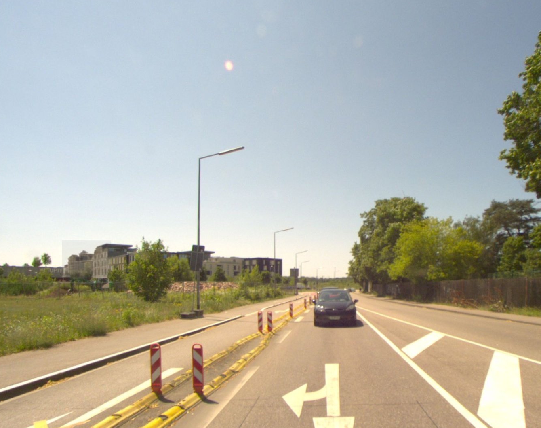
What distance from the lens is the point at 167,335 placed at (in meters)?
12.5

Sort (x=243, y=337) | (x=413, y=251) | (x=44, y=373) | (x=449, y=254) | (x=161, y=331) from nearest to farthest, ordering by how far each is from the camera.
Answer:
1. (x=44, y=373)
2. (x=243, y=337)
3. (x=161, y=331)
4. (x=449, y=254)
5. (x=413, y=251)

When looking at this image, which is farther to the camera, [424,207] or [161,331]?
[424,207]

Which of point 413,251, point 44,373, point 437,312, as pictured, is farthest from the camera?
point 413,251

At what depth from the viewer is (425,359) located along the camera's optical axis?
757 centimetres

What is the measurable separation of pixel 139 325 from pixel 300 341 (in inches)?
268

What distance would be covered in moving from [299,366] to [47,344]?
20.7 feet

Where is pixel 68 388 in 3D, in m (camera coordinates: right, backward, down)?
(-3.55, -6.67, 3.11)

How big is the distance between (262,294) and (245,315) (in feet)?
59.6

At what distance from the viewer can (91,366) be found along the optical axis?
7.89 m

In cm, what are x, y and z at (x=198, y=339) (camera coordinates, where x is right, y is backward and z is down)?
(-235, -1212, 415)

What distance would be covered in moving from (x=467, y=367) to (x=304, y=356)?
147 inches

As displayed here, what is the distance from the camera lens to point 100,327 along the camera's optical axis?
1164 centimetres

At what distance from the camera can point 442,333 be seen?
12007mm

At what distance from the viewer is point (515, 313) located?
58.6ft

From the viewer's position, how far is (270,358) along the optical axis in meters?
8.48

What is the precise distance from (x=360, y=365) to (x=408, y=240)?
98.5 ft

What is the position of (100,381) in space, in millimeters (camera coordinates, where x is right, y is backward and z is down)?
(-3184, -7036, 3172)

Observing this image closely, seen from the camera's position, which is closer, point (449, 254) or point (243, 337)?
point (243, 337)

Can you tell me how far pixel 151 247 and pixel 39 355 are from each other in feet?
72.3

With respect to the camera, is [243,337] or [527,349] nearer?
[527,349]

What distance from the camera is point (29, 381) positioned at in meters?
6.73

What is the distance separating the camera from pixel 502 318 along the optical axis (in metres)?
17.4
